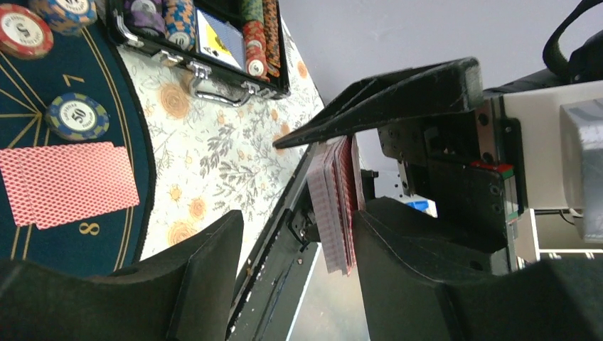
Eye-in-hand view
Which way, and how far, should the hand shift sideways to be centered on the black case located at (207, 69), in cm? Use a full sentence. Taken left-right from the claw, the black case located at (207, 69) is located 12 centimeters to the left.
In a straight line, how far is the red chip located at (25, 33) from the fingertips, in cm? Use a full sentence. From the fingertips, the distance to the red chip located at (25, 33) comes to 29 centimeters.
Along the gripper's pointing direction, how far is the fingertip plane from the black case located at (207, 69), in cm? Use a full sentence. Along the tool axis, the black case located at (207, 69) sits beyond the tool tip by 28 centimeters.
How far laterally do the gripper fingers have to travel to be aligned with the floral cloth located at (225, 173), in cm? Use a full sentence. For the fingers to line up with the floral cloth located at (225, 173), the hand should shift 11 centimeters to the left.
